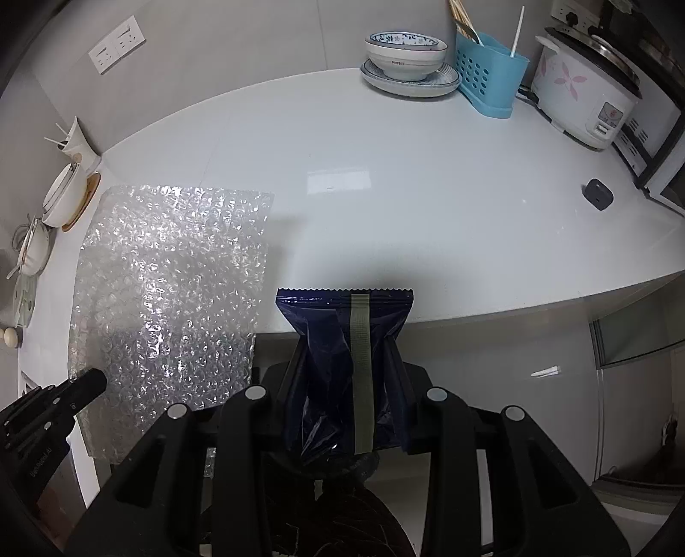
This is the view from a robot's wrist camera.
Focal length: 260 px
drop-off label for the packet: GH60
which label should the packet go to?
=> the packet should go to GH60.
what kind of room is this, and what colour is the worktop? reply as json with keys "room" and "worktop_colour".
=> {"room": "kitchen", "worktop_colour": "white"}
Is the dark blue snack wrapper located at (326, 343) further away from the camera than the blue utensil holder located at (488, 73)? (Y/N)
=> N
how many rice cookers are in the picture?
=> there's one rice cooker.
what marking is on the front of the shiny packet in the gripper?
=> a grey-green vertical stripe
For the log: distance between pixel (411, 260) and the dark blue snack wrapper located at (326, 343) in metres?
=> 0.170 meters
